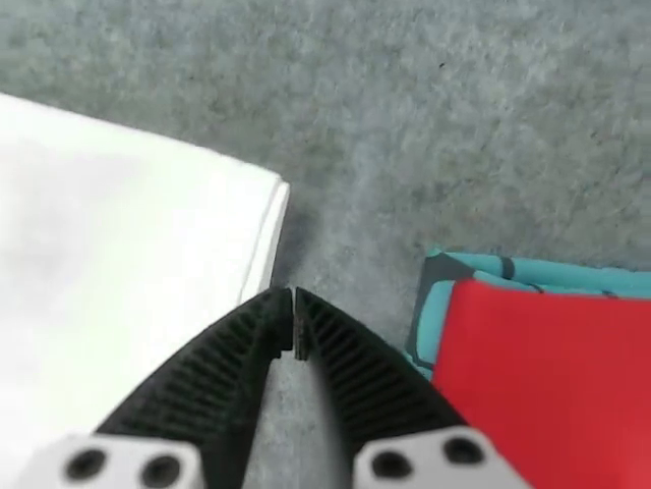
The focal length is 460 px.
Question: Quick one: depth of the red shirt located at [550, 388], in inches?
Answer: About 5.7 in from the camera.

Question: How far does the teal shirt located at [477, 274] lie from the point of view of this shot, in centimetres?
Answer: About 15.0 cm.

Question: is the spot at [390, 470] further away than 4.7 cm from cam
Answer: yes

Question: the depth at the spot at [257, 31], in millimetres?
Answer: I'd say 150 mm.

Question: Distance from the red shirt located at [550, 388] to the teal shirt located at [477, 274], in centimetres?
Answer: Straight line: 4.1 cm.

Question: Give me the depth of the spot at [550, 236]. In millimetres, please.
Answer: Roughly 176 mm from the viewpoint.

